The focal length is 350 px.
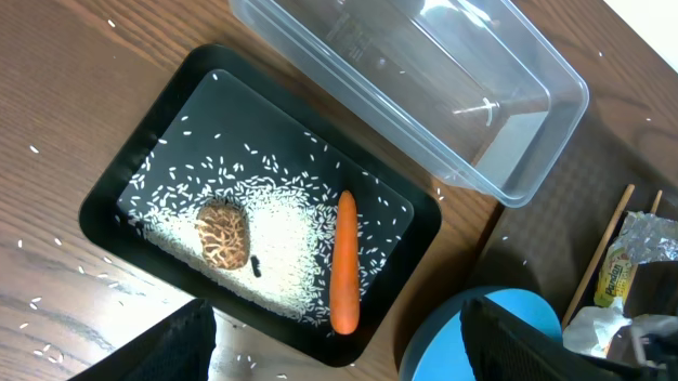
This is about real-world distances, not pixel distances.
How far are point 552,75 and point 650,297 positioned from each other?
0.380 meters

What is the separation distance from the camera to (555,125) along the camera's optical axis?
0.319 m

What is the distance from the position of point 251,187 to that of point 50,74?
18.6cm

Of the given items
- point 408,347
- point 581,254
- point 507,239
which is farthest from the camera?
point 581,254

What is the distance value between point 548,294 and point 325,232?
0.968 ft

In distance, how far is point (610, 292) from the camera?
443mm

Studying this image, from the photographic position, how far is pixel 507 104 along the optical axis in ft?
1.251

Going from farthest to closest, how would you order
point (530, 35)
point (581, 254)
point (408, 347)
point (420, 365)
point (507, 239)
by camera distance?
1. point (581, 254)
2. point (507, 239)
3. point (408, 347)
4. point (420, 365)
5. point (530, 35)

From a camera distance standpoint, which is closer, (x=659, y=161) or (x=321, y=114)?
(x=321, y=114)

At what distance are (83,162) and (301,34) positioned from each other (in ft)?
0.703

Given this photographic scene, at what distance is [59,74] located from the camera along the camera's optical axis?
0.940 ft

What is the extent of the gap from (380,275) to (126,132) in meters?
0.276

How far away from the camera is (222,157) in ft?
1.055

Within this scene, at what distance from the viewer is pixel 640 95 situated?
17.70 inches

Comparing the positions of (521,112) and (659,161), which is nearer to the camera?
(521,112)

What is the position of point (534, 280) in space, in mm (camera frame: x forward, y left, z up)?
(422, -236, -109)

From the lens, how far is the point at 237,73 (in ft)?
1.040

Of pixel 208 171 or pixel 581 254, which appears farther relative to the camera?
pixel 581 254

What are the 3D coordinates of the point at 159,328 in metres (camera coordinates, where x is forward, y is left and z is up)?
(0.074, 0.038, -0.029)

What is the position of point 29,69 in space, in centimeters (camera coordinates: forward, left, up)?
(28.1, 25.0, 9.7)

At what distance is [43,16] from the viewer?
28.1 centimetres

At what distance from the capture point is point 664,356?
0.956 feet

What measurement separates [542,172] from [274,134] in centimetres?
23.9
